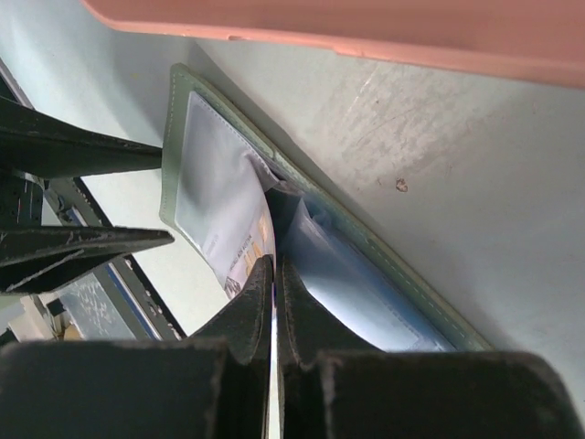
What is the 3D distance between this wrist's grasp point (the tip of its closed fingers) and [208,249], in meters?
0.06

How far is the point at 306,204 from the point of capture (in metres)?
0.14

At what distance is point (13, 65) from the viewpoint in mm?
336

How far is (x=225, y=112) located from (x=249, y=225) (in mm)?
46

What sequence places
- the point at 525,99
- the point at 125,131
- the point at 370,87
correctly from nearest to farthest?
the point at 525,99 < the point at 370,87 < the point at 125,131

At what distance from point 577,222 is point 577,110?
25 millimetres

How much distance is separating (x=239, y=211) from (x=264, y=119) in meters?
0.04

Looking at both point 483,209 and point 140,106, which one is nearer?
point 483,209

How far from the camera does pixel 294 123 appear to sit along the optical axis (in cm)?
13.4

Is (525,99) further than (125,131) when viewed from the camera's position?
No

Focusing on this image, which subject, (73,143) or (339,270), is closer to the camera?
(339,270)

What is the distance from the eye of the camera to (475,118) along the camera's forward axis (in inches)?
3.70

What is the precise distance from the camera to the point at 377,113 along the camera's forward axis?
11.1 centimetres

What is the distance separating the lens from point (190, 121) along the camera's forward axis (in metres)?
0.17

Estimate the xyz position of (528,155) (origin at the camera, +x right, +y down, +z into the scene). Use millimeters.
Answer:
(53, -14, 90)

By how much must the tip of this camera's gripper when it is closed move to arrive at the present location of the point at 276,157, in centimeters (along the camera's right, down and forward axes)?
(0.1, -3.9, -0.6)

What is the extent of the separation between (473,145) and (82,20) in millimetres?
216

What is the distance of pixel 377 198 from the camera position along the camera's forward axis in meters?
0.12

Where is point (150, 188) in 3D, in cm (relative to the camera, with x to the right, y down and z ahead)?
(-8.8, -1.9, 24.0)

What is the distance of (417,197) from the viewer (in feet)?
0.37

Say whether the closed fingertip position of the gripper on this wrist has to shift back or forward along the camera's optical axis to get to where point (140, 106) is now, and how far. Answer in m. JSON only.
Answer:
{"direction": "forward", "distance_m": 0.056}

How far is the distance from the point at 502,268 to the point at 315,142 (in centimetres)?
6.7

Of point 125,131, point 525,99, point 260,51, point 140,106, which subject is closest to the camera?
point 525,99

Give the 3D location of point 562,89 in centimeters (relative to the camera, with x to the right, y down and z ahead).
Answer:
(5.4, -2.6, 8.0)

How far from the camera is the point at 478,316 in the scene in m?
0.12

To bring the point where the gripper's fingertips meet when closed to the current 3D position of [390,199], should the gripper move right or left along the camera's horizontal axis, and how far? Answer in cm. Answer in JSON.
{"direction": "right", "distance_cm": 3.6}

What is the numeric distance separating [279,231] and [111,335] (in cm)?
44.9
